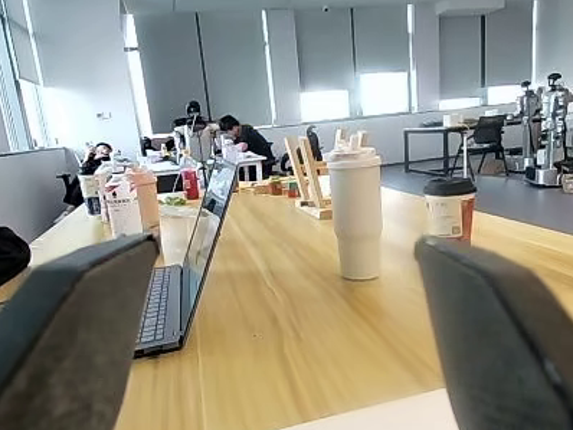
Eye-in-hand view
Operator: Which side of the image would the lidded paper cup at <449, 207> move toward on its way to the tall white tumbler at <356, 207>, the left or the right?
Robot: Left
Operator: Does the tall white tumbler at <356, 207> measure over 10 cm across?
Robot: No
